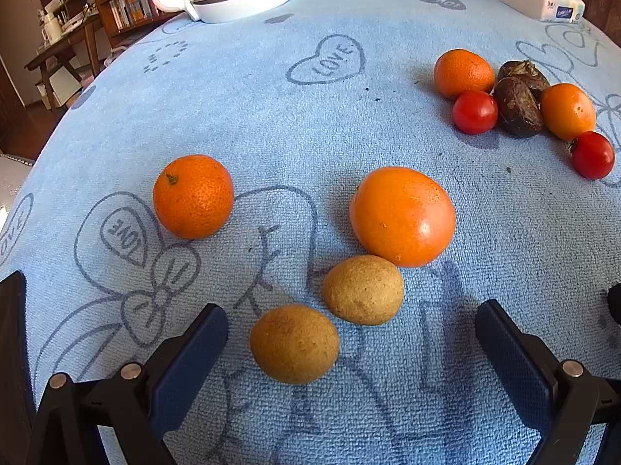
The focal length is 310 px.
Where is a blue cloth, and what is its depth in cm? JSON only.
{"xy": [317, 91], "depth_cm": 19.2}
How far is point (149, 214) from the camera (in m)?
0.14
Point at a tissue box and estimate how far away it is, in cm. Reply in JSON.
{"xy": [542, 2], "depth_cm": 28.1}
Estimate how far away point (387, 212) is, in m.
0.10
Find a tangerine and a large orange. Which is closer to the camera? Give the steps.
Tangerine: at (460, 72), depth ≈ 16.3 cm
Large orange: at (402, 215), depth ≈ 10.4 cm
Comparison: 10.4 < 16.3
Closer to the camera: large orange
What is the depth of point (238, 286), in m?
0.12
